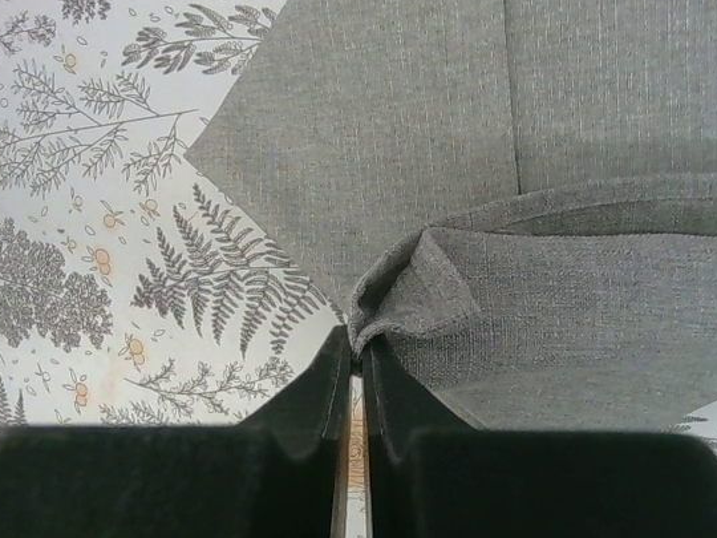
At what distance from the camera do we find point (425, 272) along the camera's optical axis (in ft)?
0.48

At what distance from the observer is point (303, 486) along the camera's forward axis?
0.154 ft

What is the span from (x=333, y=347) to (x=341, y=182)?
152mm

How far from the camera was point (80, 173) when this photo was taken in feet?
1.05

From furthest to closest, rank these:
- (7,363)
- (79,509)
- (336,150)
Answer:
(7,363) → (336,150) → (79,509)

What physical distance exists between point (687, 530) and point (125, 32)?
338 mm

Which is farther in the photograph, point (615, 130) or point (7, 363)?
point (7, 363)

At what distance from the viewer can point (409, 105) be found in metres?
0.24

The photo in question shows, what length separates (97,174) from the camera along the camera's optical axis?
316 millimetres

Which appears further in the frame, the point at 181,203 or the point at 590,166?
the point at 181,203

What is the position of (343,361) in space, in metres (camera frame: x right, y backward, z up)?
(-0.003, -0.113, -0.020)

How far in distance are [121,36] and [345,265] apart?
184 millimetres

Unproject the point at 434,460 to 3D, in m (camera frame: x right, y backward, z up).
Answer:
(0.005, -0.036, -0.013)

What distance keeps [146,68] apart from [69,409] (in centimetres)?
23.4

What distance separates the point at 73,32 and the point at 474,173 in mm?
249

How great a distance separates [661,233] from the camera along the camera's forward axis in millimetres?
189

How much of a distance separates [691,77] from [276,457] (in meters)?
0.23

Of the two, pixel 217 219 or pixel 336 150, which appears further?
pixel 217 219

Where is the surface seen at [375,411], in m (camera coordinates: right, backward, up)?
(0.003, -0.088, -0.024)

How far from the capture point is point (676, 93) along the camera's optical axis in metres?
0.21

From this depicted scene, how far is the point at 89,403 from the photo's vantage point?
0.35 metres

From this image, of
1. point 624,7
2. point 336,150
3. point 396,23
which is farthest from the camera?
point 336,150

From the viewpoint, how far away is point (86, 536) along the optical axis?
0.100ft
